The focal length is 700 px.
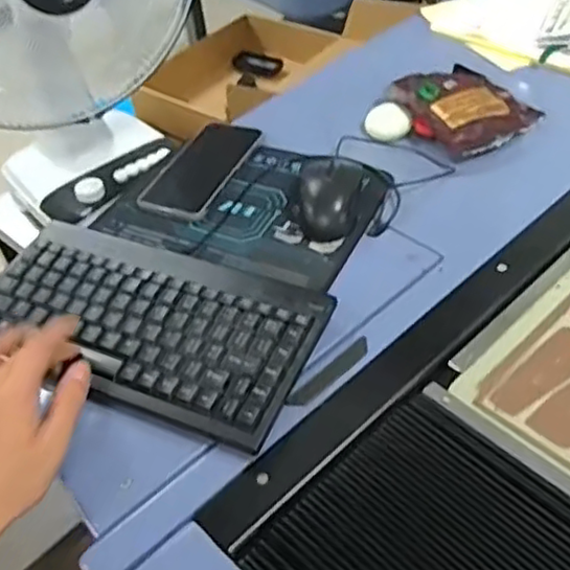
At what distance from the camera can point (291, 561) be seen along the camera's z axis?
1.478 ft

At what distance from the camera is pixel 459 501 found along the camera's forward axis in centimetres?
47.2

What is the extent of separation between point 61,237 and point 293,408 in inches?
11.13

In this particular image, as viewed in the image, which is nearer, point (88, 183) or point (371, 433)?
point (371, 433)

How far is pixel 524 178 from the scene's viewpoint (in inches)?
27.92

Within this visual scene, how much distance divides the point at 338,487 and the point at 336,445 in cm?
3.3

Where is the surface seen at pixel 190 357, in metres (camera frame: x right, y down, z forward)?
(-0.072, 0.055, 0.542)

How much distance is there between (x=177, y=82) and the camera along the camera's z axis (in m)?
1.477

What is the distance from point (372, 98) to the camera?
859mm

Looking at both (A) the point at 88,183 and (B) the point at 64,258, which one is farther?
(A) the point at 88,183

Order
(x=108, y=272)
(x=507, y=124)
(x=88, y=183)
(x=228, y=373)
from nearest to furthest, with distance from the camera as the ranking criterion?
(x=228, y=373) < (x=108, y=272) < (x=507, y=124) < (x=88, y=183)

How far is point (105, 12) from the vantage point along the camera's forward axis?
1.082 m

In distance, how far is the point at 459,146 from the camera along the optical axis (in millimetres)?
781

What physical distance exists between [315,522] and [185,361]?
0.154 metres

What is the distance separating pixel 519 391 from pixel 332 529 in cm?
17.3

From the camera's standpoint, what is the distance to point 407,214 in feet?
2.220

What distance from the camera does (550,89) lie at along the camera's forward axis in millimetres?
819

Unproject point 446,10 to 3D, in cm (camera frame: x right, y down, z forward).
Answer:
(22.7, -38.7, 97.6)

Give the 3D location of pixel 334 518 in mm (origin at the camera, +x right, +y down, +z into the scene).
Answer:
(32, 150, 466)

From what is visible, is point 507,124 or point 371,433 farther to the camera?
point 507,124

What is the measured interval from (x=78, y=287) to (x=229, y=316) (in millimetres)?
141

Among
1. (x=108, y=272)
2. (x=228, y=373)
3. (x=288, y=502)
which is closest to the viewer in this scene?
(x=288, y=502)

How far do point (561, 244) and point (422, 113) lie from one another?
10.34 inches
